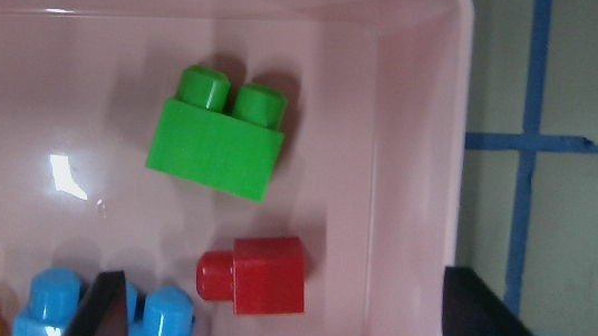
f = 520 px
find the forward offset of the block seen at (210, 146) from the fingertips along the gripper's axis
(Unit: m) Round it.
The block seen at (210, 146) is 0.12 meters ahead.
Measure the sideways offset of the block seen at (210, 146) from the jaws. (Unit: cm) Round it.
For the block seen at (210, 146): 3 centimeters to the left.
